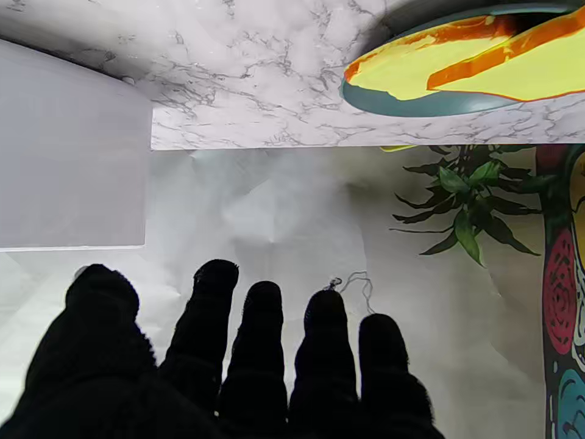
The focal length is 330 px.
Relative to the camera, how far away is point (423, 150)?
34.56 inches

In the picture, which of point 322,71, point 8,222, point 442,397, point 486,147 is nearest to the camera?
point 8,222

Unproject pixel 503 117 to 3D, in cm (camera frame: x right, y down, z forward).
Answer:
(25.5, -12.4, 45.0)

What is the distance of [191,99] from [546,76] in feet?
1.034

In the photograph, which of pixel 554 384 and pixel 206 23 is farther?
pixel 554 384

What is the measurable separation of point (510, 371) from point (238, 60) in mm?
849

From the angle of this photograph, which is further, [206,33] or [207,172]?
[207,172]

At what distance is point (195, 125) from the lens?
47.0 centimetres

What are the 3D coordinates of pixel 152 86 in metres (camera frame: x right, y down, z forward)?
(-0.147, -0.139, 0.336)

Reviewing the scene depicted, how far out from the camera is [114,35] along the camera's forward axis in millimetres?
243

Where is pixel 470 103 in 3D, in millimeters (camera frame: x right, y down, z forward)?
(168, -111, 350)

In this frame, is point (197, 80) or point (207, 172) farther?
point (207, 172)

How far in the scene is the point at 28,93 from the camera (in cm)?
22.8

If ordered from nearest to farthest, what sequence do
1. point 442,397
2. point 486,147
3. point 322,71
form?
point 322,71, point 442,397, point 486,147

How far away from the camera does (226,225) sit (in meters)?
0.937

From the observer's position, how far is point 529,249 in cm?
80.7

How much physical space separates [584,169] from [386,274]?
49.2 cm

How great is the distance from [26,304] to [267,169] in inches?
30.03

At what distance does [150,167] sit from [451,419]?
3.066 ft

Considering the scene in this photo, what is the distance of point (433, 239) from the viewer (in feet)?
2.709

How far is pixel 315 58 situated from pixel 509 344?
0.784 m

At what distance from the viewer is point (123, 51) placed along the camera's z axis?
267mm

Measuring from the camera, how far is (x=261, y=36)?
0.254 meters
